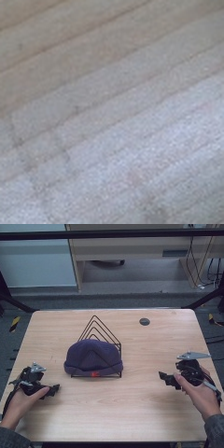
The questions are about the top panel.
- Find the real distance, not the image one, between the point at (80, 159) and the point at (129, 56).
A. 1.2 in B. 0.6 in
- A
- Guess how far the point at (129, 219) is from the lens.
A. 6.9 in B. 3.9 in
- B
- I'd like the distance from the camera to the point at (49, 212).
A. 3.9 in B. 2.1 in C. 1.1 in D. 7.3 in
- A
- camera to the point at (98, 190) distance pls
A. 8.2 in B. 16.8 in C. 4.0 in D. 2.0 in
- C
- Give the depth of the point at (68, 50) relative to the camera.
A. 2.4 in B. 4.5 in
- B
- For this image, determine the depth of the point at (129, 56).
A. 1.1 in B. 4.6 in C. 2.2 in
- B
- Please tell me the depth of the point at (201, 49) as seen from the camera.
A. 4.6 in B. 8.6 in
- A
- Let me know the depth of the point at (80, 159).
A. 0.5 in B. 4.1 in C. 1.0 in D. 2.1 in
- B
